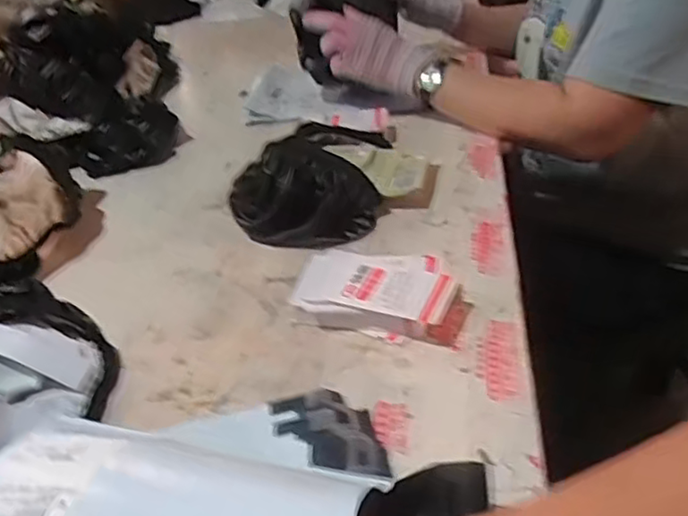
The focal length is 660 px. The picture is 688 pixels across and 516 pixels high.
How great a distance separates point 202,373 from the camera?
1.587 feet

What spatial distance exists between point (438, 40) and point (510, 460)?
80.2 cm

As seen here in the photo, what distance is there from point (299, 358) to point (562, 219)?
22.33 inches

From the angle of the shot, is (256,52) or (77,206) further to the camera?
(256,52)

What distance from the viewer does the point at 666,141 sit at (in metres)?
0.791

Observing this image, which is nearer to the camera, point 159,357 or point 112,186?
point 159,357

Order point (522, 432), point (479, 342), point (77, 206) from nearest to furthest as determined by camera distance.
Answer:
point (522, 432)
point (479, 342)
point (77, 206)

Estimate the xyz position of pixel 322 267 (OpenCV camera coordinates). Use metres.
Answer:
(-0.018, 0.008, 0.537)

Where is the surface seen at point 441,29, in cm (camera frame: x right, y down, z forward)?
(15.1, -35.6, 102.4)

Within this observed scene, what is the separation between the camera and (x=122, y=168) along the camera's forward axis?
804mm

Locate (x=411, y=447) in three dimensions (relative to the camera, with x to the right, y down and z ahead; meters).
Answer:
(0.041, 0.118, 0.412)

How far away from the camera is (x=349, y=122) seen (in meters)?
0.816

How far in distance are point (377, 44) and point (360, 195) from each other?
274mm

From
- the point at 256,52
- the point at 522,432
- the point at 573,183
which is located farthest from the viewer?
the point at 256,52

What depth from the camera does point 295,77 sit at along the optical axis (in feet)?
3.287

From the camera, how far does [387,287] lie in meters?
0.505

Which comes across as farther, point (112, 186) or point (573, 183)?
point (573, 183)

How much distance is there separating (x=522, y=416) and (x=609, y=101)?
41.9 cm

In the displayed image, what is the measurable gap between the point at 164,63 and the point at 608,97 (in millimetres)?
707

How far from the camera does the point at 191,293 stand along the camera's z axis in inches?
22.64

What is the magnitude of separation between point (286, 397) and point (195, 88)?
760 millimetres

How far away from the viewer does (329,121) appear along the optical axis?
2.665 ft

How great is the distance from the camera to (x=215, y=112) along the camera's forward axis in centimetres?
94.1
